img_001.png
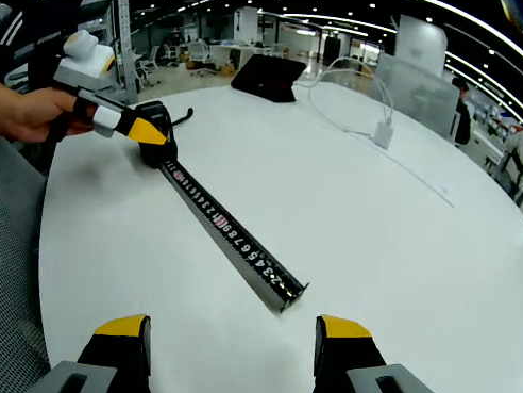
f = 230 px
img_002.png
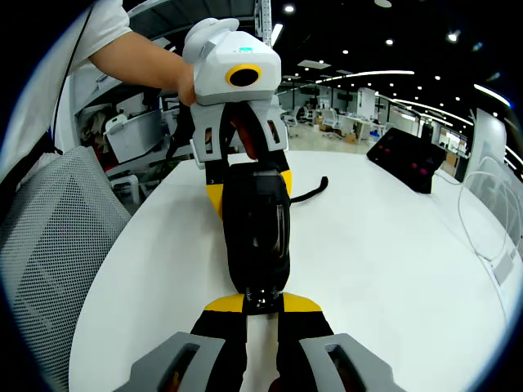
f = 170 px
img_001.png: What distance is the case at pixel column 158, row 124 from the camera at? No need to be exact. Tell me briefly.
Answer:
Around 26 cm.
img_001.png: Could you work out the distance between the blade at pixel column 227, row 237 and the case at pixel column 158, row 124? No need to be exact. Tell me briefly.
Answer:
Around 18 cm.
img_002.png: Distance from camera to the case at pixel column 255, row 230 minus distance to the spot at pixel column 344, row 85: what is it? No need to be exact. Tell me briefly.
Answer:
-397 cm.
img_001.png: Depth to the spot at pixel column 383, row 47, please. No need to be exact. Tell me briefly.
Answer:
Looks like 395 cm.
